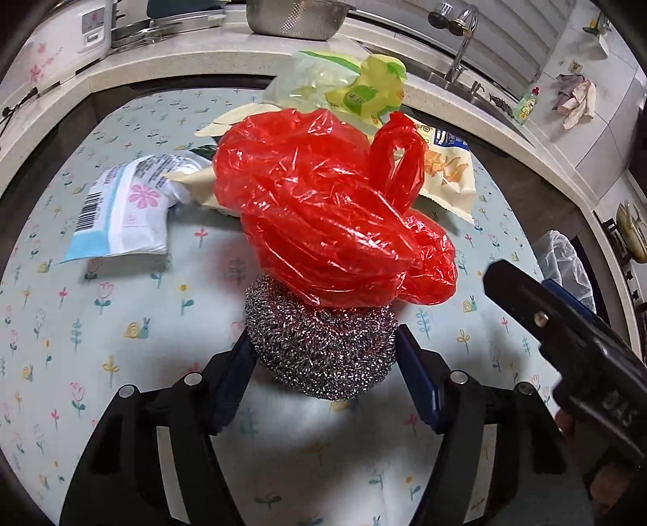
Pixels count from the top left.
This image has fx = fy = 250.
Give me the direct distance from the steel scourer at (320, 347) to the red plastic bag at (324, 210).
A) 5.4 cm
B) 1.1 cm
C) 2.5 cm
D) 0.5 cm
A

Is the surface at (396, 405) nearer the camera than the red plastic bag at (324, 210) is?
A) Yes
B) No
B

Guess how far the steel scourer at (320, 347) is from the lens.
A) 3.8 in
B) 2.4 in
A

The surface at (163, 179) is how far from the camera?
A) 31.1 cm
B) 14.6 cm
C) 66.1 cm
B

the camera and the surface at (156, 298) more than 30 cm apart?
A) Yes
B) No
B

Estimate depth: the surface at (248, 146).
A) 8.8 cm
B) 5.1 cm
A

